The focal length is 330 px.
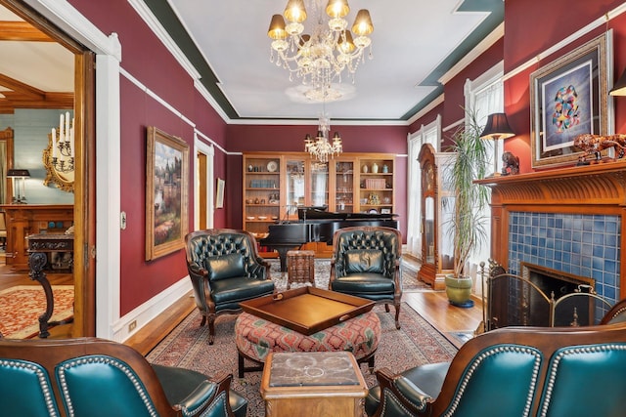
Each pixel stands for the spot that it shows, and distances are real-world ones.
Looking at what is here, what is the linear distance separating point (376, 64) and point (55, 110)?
585cm

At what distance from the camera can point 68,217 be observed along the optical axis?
5.61 meters

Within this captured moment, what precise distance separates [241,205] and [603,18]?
6789 millimetres

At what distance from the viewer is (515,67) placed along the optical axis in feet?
9.86

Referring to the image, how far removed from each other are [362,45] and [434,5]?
52.3 inches

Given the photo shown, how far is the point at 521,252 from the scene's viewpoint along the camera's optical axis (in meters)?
2.87

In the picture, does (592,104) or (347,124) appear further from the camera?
(347,124)

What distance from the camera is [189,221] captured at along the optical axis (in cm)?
493

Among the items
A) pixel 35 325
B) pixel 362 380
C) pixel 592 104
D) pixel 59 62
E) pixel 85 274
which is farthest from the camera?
pixel 59 62

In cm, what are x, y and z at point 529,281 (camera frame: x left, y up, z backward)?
(-171, -58, -261)

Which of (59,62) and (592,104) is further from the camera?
(59,62)

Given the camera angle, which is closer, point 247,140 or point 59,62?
point 59,62

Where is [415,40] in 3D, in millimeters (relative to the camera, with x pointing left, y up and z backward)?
(-1254, 2063, -4055)

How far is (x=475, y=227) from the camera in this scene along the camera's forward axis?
4062mm

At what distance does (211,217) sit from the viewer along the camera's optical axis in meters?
6.37

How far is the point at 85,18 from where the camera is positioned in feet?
7.80

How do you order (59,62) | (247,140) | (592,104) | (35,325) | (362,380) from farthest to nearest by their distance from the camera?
(247,140) → (59,62) → (35,325) → (592,104) → (362,380)

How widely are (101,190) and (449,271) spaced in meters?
4.43

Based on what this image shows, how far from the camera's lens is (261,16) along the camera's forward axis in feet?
11.5

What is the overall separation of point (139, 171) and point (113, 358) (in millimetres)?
2816

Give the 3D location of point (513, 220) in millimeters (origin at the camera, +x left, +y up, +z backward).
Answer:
(-1797, -105, -2971)

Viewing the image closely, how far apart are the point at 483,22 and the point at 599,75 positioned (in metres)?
1.98

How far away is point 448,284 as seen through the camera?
4074 mm
